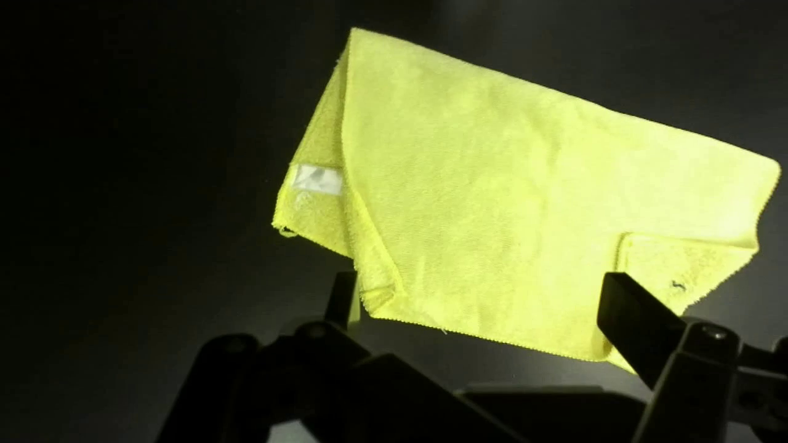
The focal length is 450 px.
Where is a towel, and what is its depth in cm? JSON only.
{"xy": [505, 173], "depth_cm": 33.4}
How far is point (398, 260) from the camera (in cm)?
32.2
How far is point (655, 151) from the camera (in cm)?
33.7
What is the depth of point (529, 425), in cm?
8.6
